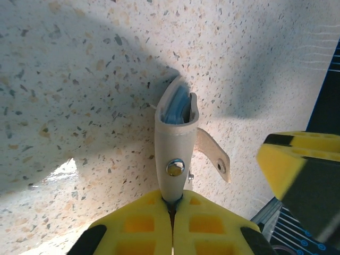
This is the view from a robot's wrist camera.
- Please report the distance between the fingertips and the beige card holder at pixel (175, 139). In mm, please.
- 38 mm.
